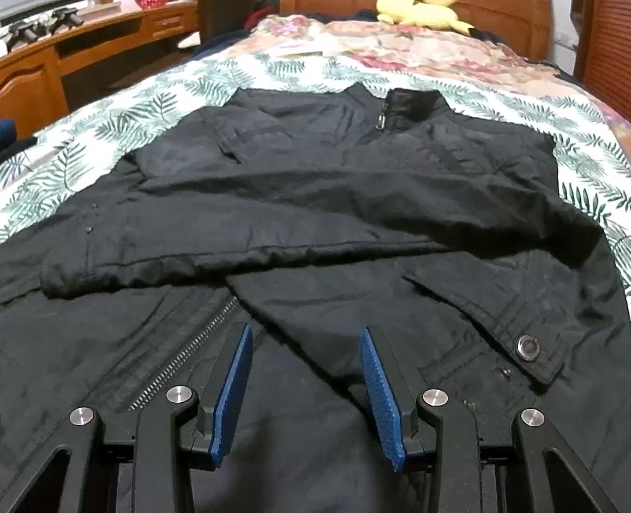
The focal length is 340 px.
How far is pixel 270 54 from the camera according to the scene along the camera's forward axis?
0.899 m

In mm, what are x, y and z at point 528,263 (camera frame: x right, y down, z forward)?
(161, 7, 217)

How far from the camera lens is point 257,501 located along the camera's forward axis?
0.109 m

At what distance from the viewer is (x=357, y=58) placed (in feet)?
2.794

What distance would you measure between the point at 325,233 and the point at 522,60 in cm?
153.2

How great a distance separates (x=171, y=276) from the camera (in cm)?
20.5

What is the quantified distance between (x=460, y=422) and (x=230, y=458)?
102 millimetres

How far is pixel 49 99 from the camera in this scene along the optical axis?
0.854m

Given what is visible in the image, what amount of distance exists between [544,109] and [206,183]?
0.710 meters

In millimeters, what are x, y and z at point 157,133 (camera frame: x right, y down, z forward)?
(-239, -185, 444)

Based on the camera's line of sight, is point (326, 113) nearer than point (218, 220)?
No

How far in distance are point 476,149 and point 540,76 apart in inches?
36.50

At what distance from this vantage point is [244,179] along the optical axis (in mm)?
253

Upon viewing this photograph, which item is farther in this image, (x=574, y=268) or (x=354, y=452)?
(x=574, y=268)

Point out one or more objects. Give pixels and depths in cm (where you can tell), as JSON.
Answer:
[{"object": "wooden desk", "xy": [14, 84]}, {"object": "floral cover", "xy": [424, 46], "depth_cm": 108.3}, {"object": "zipper", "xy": [188, 347], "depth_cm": 17.2}]

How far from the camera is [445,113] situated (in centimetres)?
43.9

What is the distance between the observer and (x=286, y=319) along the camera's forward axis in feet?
0.571

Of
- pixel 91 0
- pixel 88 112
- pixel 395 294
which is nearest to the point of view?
pixel 395 294
